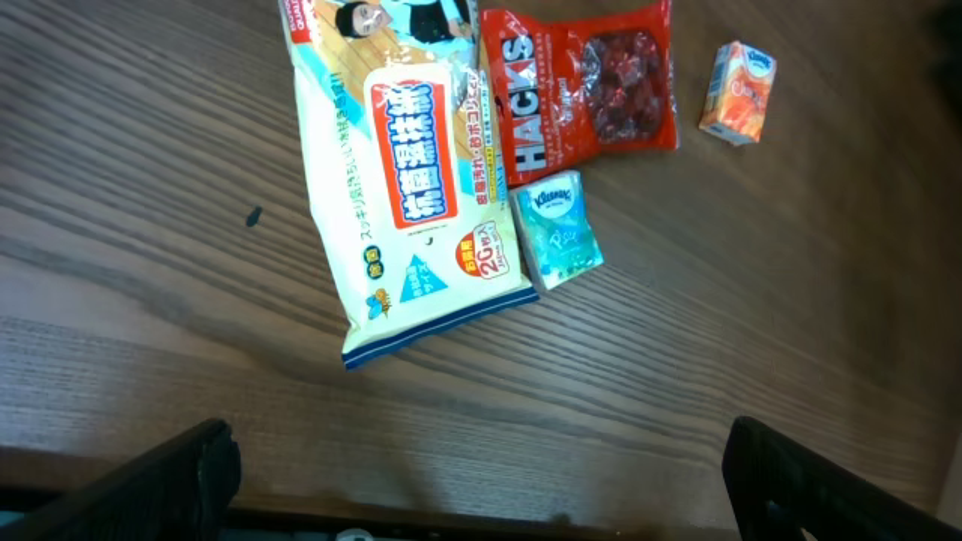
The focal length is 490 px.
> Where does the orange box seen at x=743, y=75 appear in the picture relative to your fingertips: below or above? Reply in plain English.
In the picture, the orange box seen at x=743, y=75 is above the fingertips.
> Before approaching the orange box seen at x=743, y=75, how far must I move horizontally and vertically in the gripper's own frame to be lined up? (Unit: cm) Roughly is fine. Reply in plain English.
The sideways and vertical offset from the gripper's axis to the orange box seen at x=743, y=75 is 22 cm to the right and 4 cm up.
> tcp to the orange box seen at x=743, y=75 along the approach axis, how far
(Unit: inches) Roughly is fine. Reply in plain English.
Only counting the approach direction, the orange box seen at x=743, y=75 is forward of the fingertip plane by 15 in.
